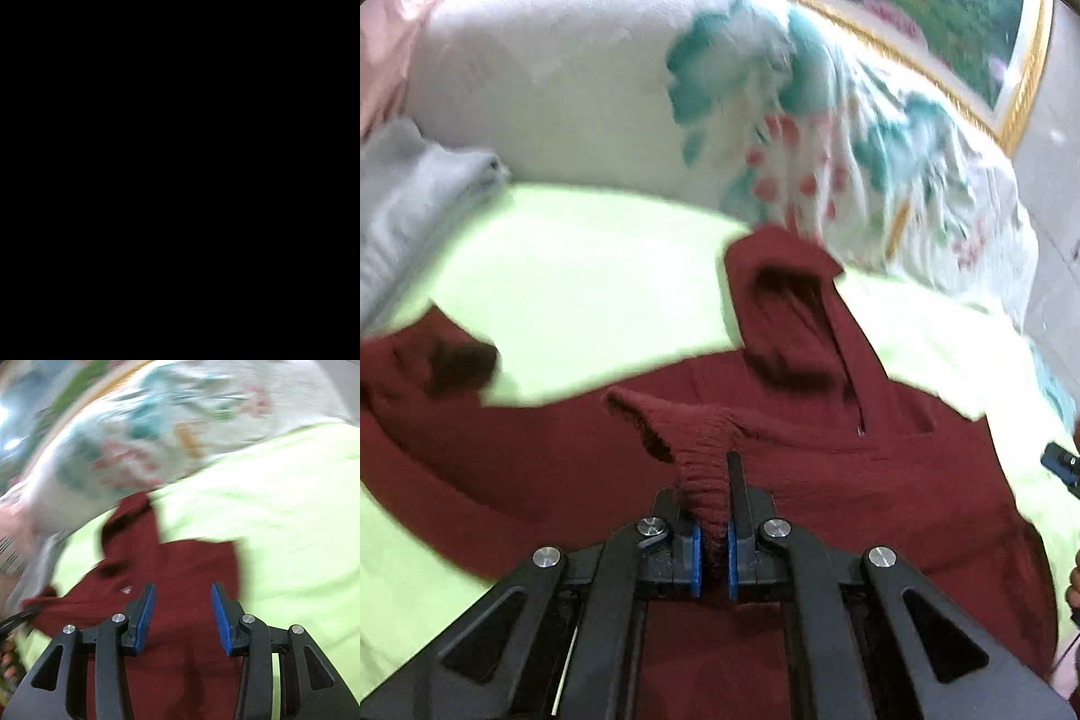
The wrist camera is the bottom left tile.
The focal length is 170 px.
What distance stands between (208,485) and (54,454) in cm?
55.5

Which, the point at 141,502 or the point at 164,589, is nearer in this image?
the point at 164,589

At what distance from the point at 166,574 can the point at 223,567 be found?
0.103 m

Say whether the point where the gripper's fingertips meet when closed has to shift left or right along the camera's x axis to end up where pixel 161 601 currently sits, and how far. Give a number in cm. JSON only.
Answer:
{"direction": "left", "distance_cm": 3.0}

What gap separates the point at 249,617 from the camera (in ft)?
0.244

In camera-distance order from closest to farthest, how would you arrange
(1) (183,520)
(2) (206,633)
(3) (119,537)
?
(2) (206,633)
(1) (183,520)
(3) (119,537)

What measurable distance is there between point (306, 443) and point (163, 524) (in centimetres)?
44.8

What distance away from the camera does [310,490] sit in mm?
237

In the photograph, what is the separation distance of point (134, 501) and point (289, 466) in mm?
410

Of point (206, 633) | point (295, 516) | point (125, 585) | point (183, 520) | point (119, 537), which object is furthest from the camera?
point (119, 537)

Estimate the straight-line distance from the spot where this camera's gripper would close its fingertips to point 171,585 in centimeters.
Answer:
12.9

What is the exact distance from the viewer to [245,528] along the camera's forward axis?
27.0cm

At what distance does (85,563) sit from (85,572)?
3.5 cm

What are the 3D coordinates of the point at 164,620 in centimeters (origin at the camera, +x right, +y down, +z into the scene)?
(-2.0, 10.7, 21.0)

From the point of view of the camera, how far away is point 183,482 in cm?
48.3

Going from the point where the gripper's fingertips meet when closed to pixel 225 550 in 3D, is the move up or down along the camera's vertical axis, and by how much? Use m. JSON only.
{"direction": "up", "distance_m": 0.025}

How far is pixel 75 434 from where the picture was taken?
0.405m

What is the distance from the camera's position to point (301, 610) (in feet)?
0.458

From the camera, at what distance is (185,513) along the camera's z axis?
0.381 metres

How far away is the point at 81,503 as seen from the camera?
575 mm

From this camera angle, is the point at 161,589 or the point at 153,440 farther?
the point at 153,440

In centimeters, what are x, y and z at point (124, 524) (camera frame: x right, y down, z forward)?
(-14.8, -4.3, 43.7)

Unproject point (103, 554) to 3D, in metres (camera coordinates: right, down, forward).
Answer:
(-0.198, 0.037, 0.413)

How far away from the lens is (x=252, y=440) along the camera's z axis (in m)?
0.410

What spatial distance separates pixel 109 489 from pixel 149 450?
0.195 m

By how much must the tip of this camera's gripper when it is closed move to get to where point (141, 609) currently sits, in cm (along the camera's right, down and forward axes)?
(-2.5, -0.2, -4.2)

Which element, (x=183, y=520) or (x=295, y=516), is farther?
(x=183, y=520)
